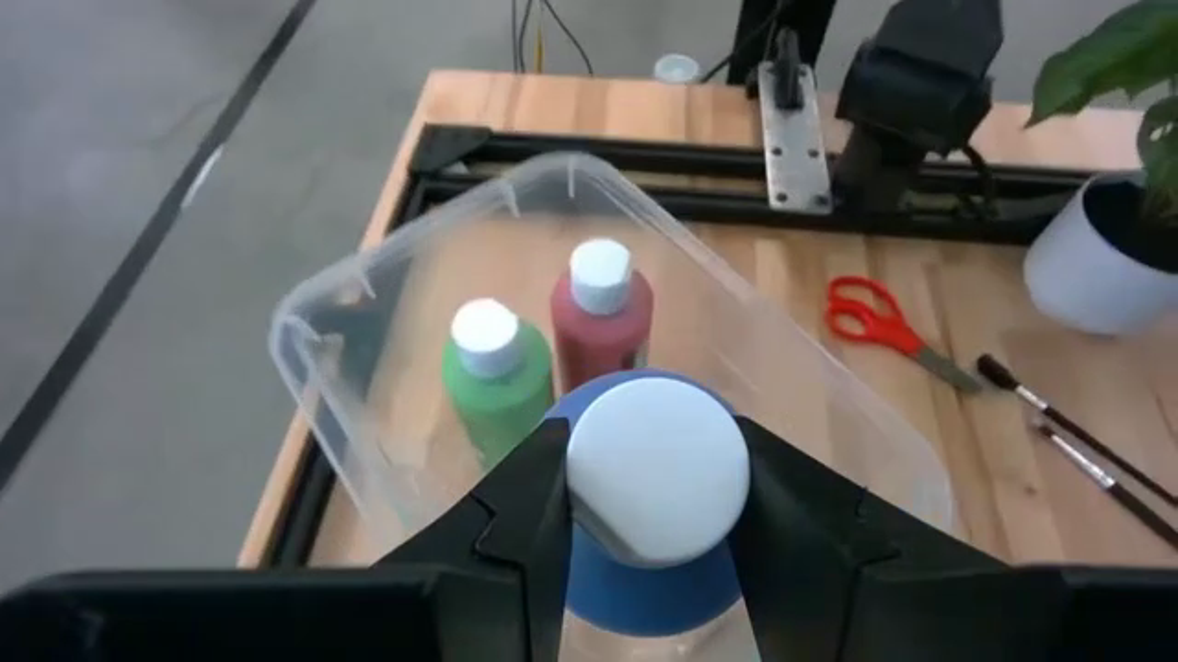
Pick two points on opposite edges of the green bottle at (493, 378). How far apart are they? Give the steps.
Physical size ~ 4.6 cm
Opposite edges: (452, 398), (548, 352)
Size in the image = sqrt((548 - 452)**2 + (398 - 352)**2) = 106 px
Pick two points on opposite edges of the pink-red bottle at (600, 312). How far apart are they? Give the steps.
Physical size ~ 4.6 cm
Opposite edges: (553, 318), (652, 306)
Size in the image = sqrt((652 - 553)**2 + (318 - 306)**2) = 100 px
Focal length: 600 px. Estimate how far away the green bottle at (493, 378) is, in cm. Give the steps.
Depth = focal length * physical size / size in the image = 600 * 4.6 / 106 = 26.0 cm
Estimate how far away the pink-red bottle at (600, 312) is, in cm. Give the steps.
Depth = focal length * physical size / size in the image = 600 * 4.6 / 100 = 27.6 cm
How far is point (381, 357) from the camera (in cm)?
42.3
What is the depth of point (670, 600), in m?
0.102
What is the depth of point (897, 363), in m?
0.420
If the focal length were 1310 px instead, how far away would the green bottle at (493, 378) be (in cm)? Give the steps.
Depth = focal length * physical size / size in the image = 1310 * 4.6 / 106 = 56.8 cm
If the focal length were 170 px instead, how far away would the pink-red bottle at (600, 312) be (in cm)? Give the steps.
Depth = focal length * physical size / size in the image = 170 * 4.6 / 100 = 7.8 cm
